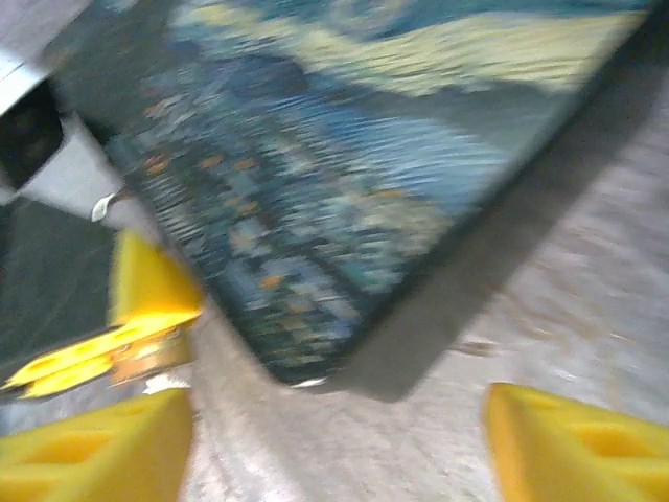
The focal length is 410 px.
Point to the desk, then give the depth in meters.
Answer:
[585,282], 0.154 meters

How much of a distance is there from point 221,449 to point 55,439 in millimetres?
122

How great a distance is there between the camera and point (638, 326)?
142 mm

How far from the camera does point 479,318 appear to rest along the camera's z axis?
0.16m

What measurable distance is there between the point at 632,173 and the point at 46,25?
1.854 ft

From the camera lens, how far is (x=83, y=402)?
0.22m

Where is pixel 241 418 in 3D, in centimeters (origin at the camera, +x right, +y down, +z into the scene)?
(-4.2, 7.5, 18.2)

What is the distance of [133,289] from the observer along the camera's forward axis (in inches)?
5.16

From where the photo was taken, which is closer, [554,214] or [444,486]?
[444,486]

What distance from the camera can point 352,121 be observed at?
0.362 feet

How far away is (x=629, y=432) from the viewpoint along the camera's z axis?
0.228 ft

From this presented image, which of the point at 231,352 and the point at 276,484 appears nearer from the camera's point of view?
the point at 276,484

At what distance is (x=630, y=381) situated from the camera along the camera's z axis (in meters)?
0.14

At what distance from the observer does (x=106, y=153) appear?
0.503 ft

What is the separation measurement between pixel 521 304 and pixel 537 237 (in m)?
0.03

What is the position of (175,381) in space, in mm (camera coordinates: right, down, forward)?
(-80, 65, 201)

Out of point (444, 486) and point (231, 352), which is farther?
point (231, 352)

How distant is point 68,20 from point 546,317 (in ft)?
1.75
